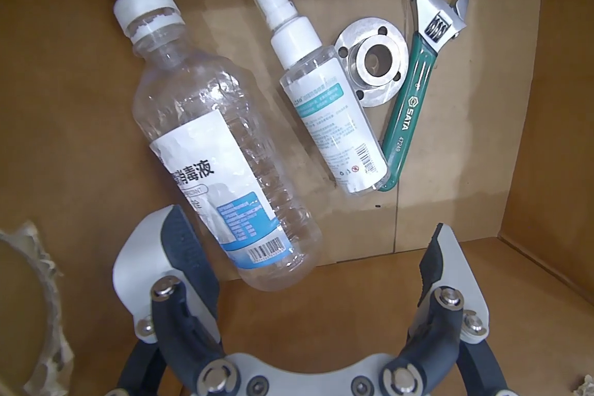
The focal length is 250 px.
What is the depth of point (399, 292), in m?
0.204
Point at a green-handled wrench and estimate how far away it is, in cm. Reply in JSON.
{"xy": [437, 21], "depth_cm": 15.5}
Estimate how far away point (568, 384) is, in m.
0.123
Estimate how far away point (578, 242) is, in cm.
16.3
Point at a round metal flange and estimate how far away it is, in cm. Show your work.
Location: (373, 52)
Edges: (358, 19), (394, 95)
Size in the image = sqrt((394 - 358)^2 + (95 - 19)^2) = 84 px
Physical size ≈ 5.5 cm
Depth = focal length * physical size / size in the image = 250 * 5.5 / 84 = 16.4 cm
